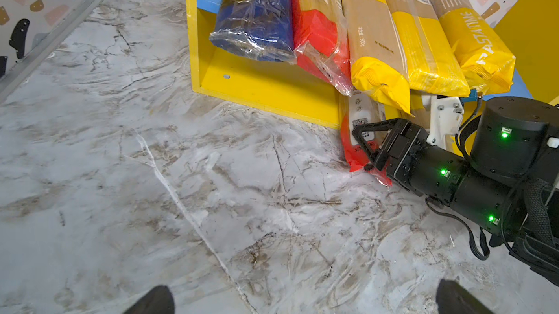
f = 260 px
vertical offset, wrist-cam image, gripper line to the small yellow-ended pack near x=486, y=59 Up: 4cm
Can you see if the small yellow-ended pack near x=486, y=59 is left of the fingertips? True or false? False
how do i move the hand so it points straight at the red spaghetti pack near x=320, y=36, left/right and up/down Right: 2cm / up: 6cm
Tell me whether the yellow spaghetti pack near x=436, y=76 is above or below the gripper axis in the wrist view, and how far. Up: 2cm
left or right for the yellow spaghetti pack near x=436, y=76 Right
